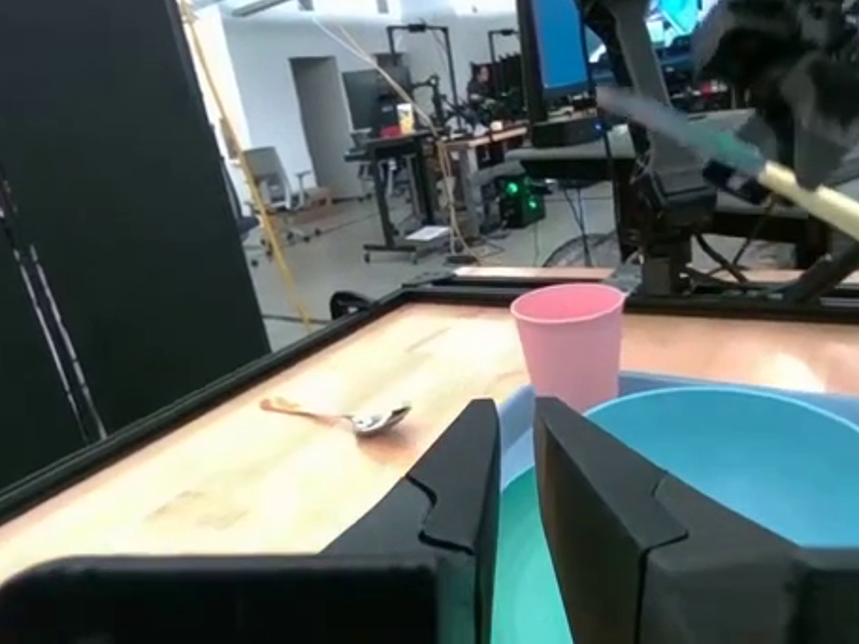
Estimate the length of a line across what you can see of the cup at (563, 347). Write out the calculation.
Real size ≈ 7.1 cm
Edges: (522, 347), (620, 347)
Size in pixels = 620 - 522 = 98 px
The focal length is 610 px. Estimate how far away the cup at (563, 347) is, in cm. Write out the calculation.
Depth = focal length × real size / size in pixels = 610 × 7.1 / 98 = 44.2 cm
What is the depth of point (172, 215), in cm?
252.2
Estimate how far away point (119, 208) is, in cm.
232.4
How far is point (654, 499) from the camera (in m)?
0.07
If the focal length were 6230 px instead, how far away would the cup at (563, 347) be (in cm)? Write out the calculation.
Depth = focal length × real size / size in pixels = 6230 × 7.1 / 98 = 451.4 cm
